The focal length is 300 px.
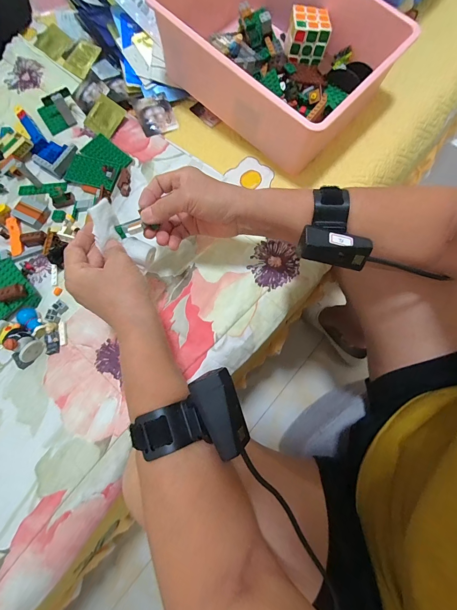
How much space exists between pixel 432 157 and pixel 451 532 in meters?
0.66

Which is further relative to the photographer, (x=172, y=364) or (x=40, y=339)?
(x=40, y=339)

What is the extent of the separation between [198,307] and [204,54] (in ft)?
1.09

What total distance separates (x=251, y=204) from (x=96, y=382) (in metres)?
0.29

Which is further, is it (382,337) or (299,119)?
(382,337)

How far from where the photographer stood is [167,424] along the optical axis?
24.4cm

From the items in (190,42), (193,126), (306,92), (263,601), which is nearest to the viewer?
(263,601)

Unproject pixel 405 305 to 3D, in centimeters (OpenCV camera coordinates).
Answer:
(23.1, 0.0, 39.1)

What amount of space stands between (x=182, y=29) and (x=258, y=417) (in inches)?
30.21

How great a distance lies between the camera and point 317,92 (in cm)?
44.7

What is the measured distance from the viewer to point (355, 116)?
0.49 m

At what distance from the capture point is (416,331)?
39.7 centimetres

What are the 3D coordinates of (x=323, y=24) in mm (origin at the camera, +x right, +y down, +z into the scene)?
(140, -414, 443)

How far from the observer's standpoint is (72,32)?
1.867 ft

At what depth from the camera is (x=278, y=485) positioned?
339 millimetres

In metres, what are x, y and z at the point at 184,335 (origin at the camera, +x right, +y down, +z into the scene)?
(-0.059, 0.040, 0.398)

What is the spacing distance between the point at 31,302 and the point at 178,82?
1.358 feet

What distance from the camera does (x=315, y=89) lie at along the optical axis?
1.476 feet

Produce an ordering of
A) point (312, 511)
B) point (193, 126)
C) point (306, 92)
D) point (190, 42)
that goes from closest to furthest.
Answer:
point (312, 511) < point (190, 42) < point (306, 92) < point (193, 126)

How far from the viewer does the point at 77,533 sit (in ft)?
1.15

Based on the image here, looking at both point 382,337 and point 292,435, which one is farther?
point 292,435

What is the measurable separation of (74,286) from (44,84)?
0.49 m

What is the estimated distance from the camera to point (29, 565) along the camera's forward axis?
1.094 feet
